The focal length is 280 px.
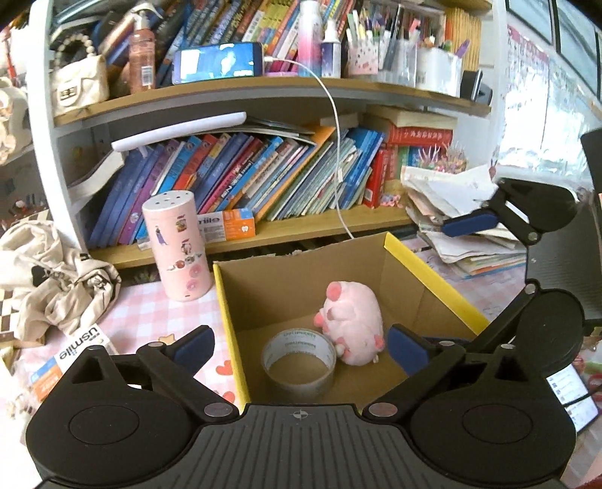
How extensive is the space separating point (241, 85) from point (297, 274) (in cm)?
30.7

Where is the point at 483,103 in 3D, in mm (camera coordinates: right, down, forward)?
(442, -383, 500)

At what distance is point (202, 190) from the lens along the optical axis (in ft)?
1.69

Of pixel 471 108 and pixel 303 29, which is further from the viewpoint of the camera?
pixel 471 108

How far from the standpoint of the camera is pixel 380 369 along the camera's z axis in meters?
0.32

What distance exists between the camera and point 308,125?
22.65 inches

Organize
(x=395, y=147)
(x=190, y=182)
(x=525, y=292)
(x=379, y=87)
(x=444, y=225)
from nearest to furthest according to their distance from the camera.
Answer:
(x=525, y=292) < (x=444, y=225) < (x=379, y=87) < (x=190, y=182) < (x=395, y=147)

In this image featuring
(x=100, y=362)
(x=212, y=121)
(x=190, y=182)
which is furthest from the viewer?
(x=190, y=182)

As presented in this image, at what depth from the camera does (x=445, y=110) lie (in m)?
0.60

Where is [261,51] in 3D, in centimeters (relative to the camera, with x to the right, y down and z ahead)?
(-7.1, -36.0, 38.5)

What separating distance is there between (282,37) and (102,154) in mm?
510

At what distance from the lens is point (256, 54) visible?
0.39 meters

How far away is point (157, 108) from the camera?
436 mm

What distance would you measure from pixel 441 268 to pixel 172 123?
2.091 feet

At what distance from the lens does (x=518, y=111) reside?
2.880ft

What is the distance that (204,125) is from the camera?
36.7 centimetres

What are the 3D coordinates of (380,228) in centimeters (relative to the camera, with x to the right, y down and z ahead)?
(17.8, -7.3, 62.4)

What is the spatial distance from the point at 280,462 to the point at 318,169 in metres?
0.57

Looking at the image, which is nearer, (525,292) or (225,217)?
(525,292)

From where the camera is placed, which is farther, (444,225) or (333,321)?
(333,321)

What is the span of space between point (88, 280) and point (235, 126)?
15.31 inches

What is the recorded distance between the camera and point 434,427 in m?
0.05

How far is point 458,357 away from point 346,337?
0.777ft
